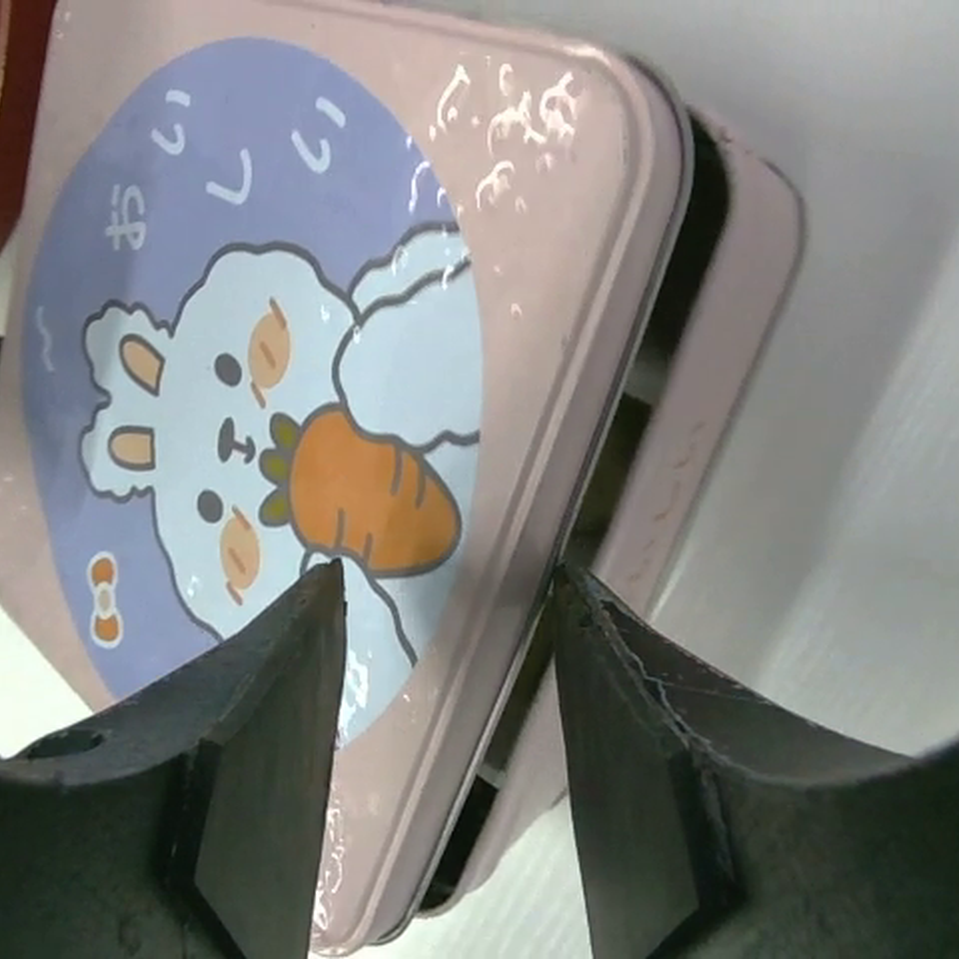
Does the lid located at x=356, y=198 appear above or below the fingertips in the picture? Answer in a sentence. The lid located at x=356, y=198 appears above the fingertips in the picture.
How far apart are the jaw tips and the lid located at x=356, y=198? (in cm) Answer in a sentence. It measures 7.3 cm.
